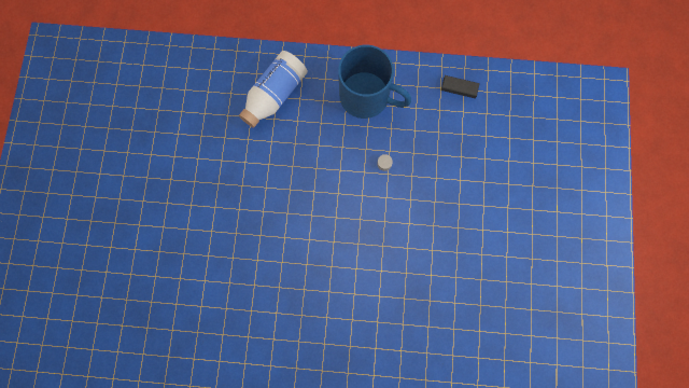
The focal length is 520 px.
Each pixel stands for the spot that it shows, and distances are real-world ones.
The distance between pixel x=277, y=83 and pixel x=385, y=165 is 21.0 cm.
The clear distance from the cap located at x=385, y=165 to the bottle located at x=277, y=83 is 17.4 cm.
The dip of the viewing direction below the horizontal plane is 78°.
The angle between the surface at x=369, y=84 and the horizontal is 0°.
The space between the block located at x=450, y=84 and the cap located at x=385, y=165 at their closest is 14.4 cm.
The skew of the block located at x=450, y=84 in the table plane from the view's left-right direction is 15°.
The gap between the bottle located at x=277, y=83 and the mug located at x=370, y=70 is 5.6 cm.
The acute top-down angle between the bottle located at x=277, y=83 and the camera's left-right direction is 54°.
